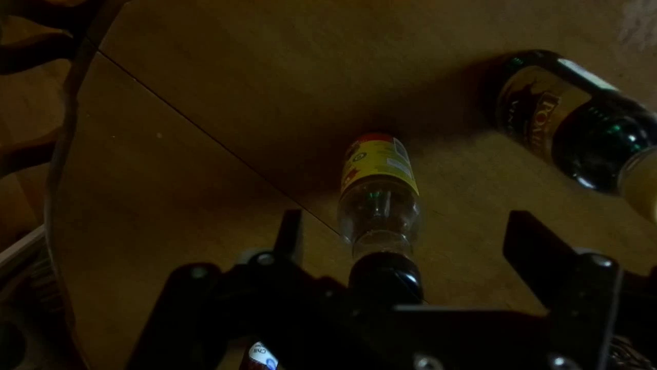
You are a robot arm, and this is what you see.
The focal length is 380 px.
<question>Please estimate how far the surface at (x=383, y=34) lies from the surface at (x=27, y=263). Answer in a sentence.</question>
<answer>A string stretched from the surface at (x=383, y=34) to the surface at (x=27, y=263) would measure 1.156 meters.</answer>
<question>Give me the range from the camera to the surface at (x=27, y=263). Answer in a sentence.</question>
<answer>The distance between the camera and the surface at (x=27, y=263) comes out to 1.017 meters.</answer>
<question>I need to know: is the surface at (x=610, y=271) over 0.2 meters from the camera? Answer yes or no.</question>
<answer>No</answer>
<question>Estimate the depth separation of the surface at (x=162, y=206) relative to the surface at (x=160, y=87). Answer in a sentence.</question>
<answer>The range offset of the surface at (x=162, y=206) beyond the surface at (x=160, y=87) is 0.063 meters.</answer>
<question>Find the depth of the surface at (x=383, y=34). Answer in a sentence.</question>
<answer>The distance from the camera to the surface at (x=383, y=34) is 0.327 meters.</answer>
